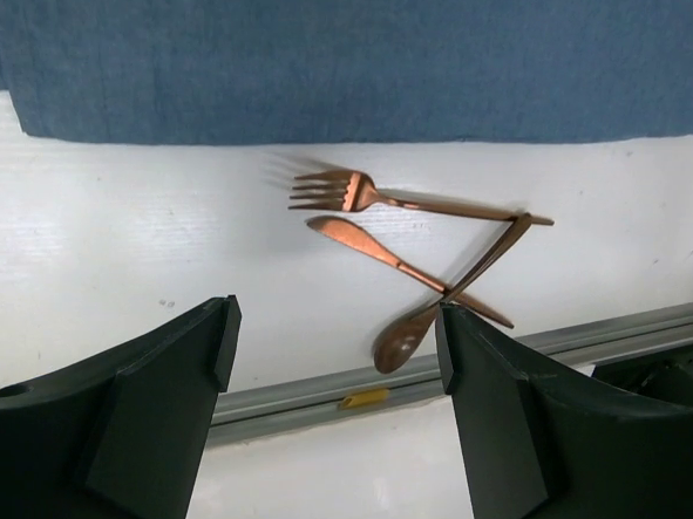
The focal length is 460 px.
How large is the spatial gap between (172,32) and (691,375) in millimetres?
621

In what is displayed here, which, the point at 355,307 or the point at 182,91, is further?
the point at 355,307

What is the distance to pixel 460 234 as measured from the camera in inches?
13.08

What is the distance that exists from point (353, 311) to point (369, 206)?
8.1 centimetres

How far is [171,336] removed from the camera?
10.9cm

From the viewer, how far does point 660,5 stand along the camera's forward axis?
28.8cm

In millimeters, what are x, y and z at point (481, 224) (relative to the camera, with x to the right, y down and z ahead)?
(98, -26, 334)

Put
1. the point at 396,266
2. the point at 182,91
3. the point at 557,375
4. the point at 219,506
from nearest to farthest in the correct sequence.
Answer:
the point at 557,375 < the point at 182,91 < the point at 396,266 < the point at 219,506

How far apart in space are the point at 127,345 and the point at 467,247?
276 mm

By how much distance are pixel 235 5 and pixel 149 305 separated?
0.174m

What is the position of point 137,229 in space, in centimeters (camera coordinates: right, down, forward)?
(-11.6, -1.7, 25.6)

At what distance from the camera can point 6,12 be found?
19.1cm

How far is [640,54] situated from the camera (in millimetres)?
299

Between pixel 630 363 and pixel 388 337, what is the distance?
0.303 metres

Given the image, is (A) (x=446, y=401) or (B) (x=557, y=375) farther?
(A) (x=446, y=401)

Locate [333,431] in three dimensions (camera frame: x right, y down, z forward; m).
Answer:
(-0.010, 0.143, 0.380)

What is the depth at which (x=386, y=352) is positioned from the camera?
0.345m

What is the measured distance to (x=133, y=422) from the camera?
8.8cm

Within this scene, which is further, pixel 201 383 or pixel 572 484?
pixel 201 383

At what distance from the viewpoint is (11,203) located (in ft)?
0.752

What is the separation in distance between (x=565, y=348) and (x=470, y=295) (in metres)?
0.151

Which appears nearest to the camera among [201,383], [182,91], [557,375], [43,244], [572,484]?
[572,484]

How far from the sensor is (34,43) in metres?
0.197
